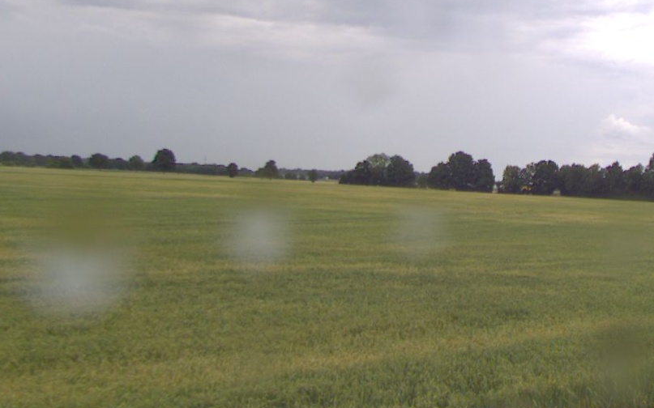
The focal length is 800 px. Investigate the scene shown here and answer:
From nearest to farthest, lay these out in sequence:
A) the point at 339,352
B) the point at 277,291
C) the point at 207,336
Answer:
1. the point at 339,352
2. the point at 207,336
3. the point at 277,291

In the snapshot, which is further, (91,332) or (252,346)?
(91,332)

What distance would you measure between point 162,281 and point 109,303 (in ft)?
12.2

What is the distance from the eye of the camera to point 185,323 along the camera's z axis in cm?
1363

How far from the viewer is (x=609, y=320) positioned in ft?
48.6

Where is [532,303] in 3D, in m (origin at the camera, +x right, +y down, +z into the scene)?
(4.39, 2.05, 16.71)

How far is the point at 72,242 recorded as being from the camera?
28.2m

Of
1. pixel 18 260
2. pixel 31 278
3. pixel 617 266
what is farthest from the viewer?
pixel 617 266

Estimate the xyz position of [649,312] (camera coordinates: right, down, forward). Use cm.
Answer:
(693, 226, 1648)

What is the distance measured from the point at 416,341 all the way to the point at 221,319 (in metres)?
3.49

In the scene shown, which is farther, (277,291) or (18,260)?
(18,260)

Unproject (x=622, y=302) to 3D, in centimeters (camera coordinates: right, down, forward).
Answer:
(671, 215, 1746)

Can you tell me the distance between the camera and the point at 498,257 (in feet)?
95.1

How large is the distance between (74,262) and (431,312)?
36.4 ft

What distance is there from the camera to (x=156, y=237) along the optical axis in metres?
31.7

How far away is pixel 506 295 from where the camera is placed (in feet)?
58.2

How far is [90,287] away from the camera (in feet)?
58.7

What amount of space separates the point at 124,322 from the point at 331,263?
11.6m

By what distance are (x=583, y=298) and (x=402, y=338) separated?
7.01 meters

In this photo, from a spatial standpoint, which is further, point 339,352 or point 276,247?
point 276,247

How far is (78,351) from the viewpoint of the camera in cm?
1102

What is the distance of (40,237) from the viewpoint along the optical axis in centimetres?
2942

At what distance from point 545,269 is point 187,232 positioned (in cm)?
1656
